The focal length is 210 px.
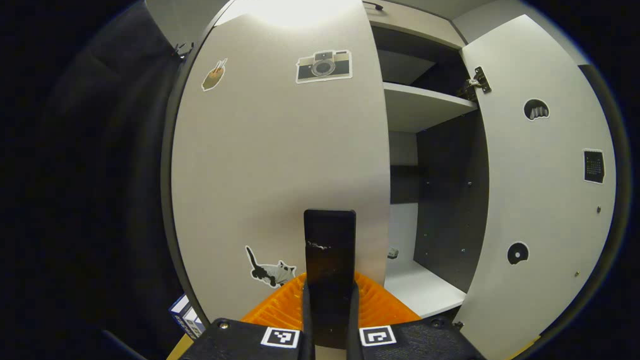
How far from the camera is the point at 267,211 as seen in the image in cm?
18.6

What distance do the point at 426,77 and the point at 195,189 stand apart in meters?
0.528

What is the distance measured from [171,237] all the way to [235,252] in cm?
10.5

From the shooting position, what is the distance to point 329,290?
0.115 metres

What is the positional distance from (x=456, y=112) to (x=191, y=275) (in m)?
0.531

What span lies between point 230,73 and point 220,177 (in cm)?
14.3

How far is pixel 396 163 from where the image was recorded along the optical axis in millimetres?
508

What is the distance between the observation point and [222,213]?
19.3 centimetres

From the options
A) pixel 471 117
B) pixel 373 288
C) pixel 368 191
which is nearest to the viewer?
pixel 373 288

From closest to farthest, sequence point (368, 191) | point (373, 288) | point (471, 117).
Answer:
point (373, 288), point (368, 191), point (471, 117)

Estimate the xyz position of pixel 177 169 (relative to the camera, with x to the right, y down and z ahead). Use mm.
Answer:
(-179, -16, 207)

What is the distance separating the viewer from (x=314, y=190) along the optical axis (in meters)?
0.182

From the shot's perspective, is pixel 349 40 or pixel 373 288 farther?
pixel 349 40

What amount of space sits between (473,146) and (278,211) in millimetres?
349

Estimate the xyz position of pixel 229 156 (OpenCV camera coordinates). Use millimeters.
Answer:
(-93, -28, 193)

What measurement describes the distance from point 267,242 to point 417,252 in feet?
1.605

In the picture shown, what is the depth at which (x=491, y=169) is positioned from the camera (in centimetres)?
23.8

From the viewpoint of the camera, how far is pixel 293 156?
184mm

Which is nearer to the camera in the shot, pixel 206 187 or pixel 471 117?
pixel 206 187

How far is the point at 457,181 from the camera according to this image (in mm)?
344

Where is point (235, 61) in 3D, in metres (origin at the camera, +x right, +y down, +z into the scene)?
(-0.106, -0.168, 0.195)

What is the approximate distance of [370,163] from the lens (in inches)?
6.91

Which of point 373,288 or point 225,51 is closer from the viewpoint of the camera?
point 373,288
